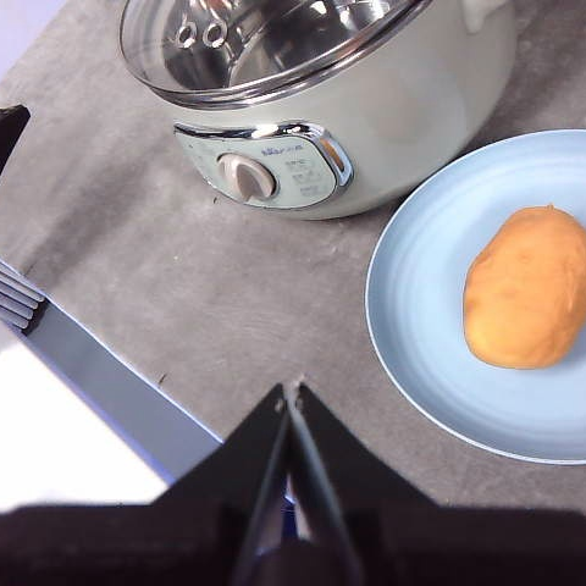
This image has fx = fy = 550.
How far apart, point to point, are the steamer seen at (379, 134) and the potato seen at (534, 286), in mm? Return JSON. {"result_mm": 123}
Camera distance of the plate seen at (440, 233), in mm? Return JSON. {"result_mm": 361}
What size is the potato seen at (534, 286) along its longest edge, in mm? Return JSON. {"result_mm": 88}
